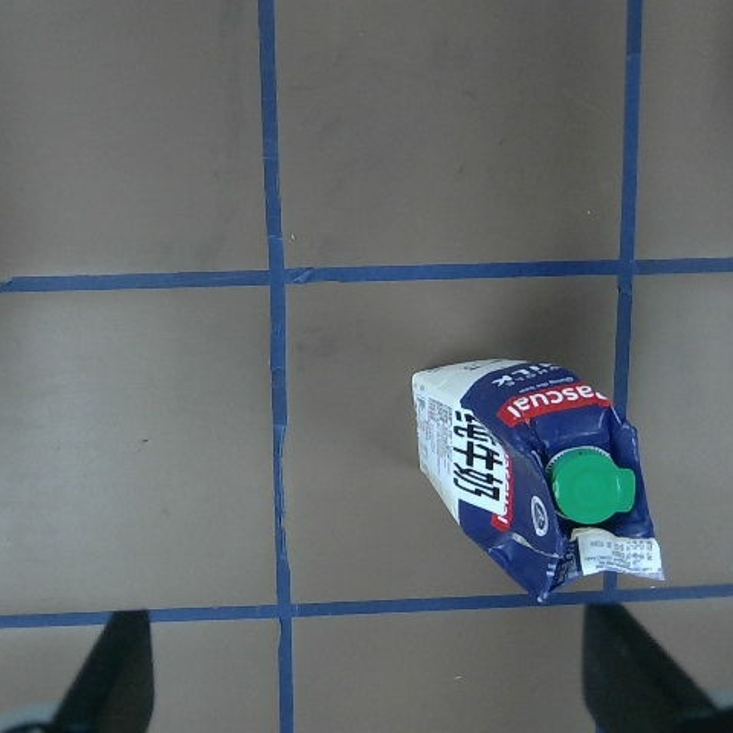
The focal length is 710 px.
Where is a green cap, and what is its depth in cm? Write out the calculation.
Location: (593, 489)
Opposite edges: (553, 491), (633, 478)
Size in the image = sqrt((633 - 553)**2 + (491 - 478)**2) = 81 px
Actual size ~ 3.5 cm
Distance from the camera = focal length * actual size / size in the image = 710 * 3.5 / 81 = 30.7 cm
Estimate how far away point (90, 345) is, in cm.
47.9
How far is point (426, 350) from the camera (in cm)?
48.7
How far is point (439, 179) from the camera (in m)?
0.469
